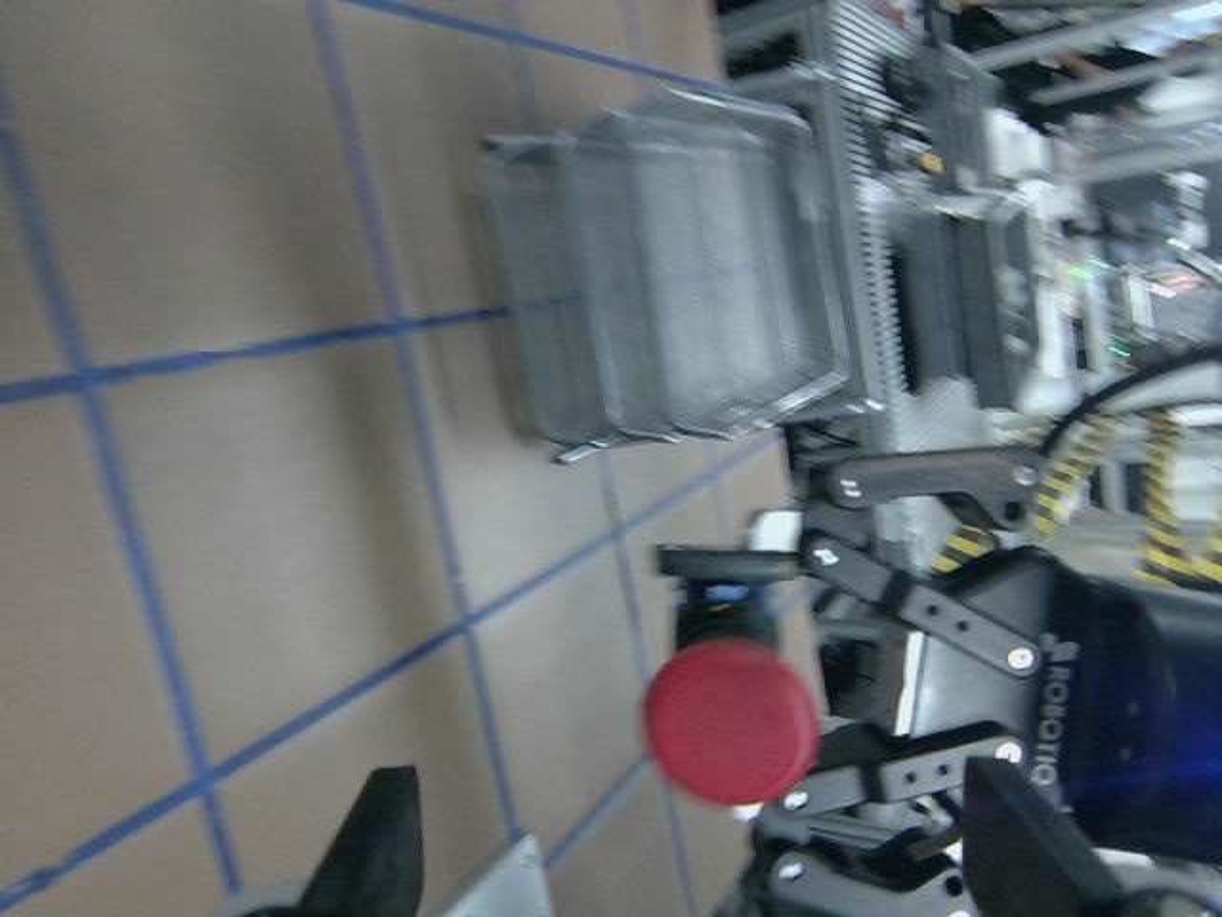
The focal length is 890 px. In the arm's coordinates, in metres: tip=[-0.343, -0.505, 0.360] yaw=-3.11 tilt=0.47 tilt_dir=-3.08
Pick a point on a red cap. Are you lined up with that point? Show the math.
Red cap: pixel (732, 721)
Going straight down, the gripper lands at: (343, 513)
Gap right in the image ~ 0.035 m
Gap up in the image ~ -0.009 m
Image right, in the arm's axes = (cos(yaw), sin(yaw)) = (cos(-3.11), sin(-3.11)) = (-1.000, -0.032)
Image up, in the arm's axes = (-sin(yaw), cos(yaw)) = (0.032, -1.000)
Move = gap right * image right + gap up * image up = 0.035 * (-1.000, -0.032) + (-0.009) * (0.032, -1.000) = (-0.035, 0.008) m
New position = tip + move = (-0.343, -0.505) + (-0.035, 0.008) = (-0.378, -0.497) m
Distance to move = sqrt((-0.035)**2 + 0.008**2) = 0.036 m
Lined up (within 0.02 m)? 0.036 >= 0.02, so no
